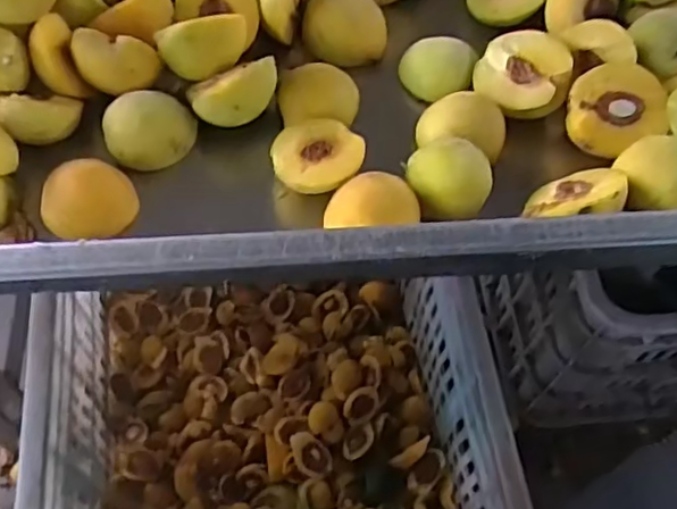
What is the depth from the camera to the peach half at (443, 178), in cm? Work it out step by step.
Edges: (404, 177), (493, 177)
Physical size across the line of sight ≈ 5.5 cm
Size in the image = 493 - 404 = 89 px
Focal length ≈ 690 px
Depth = focal length × physical size / size in the image = 690 × 5.5 / 89 = 42.6 cm
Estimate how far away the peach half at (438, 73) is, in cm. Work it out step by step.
Edges: (398, 66), (474, 66)
Physical size across the line of sight ≈ 5.6 cm
Size in the image = 474 - 398 = 76 px
Depth = focal length × physical size / size in the image = 690 × 5.6 / 76 = 50.8 cm
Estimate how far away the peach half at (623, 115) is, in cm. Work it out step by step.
Edges: (565, 115), (667, 115)
Physical size across the line of sight ≈ 6.9 cm
Size in the image = 667 - 565 = 102 px
Depth = focal length × physical size / size in the image = 690 × 6.9 / 102 = 46.7 cm
